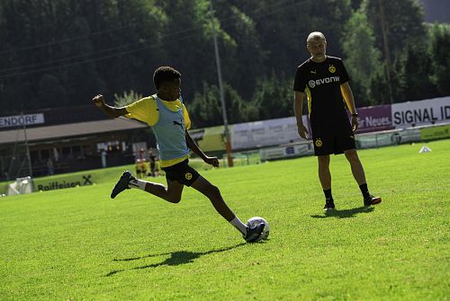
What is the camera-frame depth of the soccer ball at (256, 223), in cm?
851.6
